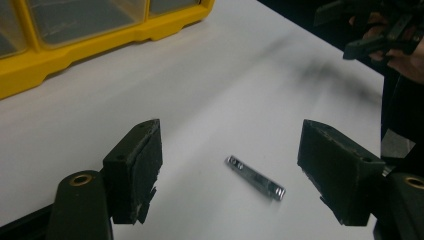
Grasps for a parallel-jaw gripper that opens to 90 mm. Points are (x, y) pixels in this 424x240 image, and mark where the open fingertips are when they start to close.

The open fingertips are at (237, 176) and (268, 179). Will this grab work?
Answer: No

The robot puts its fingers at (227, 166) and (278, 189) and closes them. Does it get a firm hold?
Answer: No

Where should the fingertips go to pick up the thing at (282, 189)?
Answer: [[244, 201], [266, 163]]

